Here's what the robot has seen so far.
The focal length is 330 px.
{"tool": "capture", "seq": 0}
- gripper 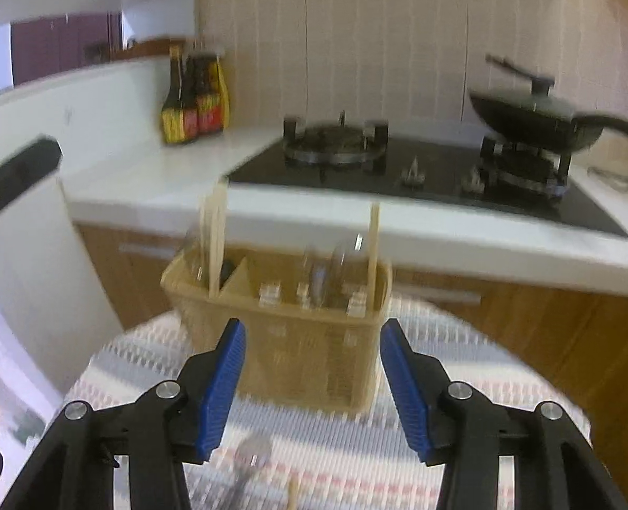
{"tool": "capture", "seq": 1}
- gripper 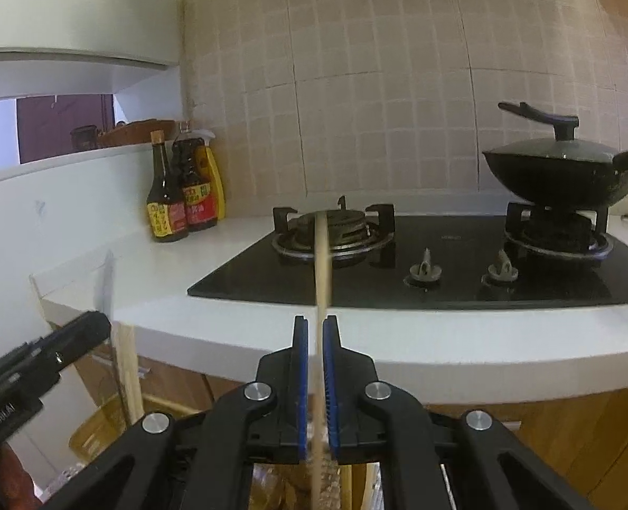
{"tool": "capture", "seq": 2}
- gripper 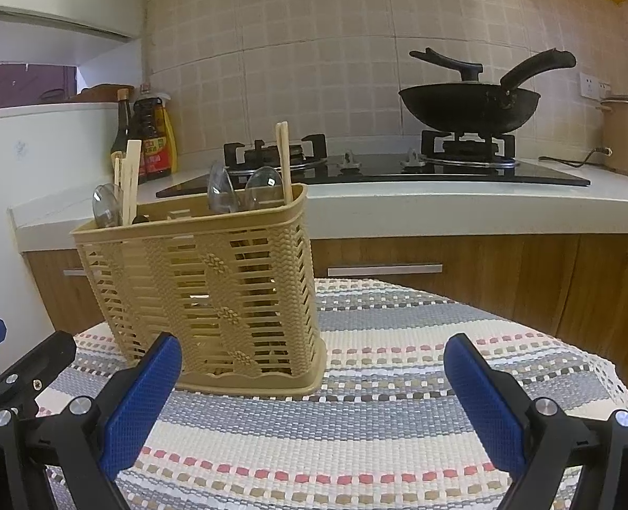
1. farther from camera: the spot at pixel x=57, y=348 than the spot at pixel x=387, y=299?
no
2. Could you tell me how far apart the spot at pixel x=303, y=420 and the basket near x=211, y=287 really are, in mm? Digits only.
114
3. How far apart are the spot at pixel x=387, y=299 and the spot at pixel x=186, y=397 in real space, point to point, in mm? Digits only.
223
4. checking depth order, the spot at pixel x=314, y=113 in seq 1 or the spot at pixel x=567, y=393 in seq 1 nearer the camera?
spot at pixel x=567, y=393 in seq 1
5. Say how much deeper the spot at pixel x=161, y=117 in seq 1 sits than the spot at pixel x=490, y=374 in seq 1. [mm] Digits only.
639
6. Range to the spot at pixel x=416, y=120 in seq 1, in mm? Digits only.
714
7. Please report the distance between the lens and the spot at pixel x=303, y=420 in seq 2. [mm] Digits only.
211
